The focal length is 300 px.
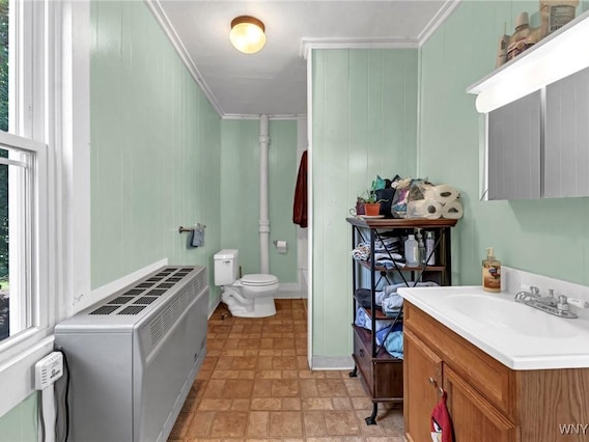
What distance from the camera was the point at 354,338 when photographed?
7.36 feet

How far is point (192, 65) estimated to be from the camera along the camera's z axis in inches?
99.3

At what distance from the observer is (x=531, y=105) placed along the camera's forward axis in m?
1.16

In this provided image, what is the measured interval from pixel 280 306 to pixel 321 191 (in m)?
1.95

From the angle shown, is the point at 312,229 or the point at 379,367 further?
the point at 312,229

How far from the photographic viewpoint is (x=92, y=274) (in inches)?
48.2

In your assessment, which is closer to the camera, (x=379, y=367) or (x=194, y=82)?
(x=379, y=367)

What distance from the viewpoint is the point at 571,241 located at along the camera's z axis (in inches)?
42.8

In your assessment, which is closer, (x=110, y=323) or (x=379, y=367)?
(x=110, y=323)

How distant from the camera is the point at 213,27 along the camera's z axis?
203cm

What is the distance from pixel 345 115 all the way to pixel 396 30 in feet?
2.15

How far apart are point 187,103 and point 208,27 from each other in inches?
25.4

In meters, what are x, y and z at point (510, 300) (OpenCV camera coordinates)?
(0.88, 0.32, 1.24)

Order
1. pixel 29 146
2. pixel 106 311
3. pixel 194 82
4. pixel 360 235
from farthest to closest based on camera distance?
pixel 194 82 > pixel 360 235 > pixel 106 311 > pixel 29 146

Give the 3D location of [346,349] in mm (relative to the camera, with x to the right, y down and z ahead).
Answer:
(398, 977, 2299)

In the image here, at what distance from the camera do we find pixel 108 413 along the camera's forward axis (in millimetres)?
1016

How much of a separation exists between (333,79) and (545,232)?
1.71m

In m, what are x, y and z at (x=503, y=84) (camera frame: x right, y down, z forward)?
(0.88, -0.57, 1.28)

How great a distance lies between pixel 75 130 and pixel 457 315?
4.98 feet

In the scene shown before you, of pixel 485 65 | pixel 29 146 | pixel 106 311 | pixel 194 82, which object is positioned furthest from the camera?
pixel 194 82

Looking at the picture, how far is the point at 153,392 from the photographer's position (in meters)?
1.16

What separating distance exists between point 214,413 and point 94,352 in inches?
40.8

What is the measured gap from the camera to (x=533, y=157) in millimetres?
1161
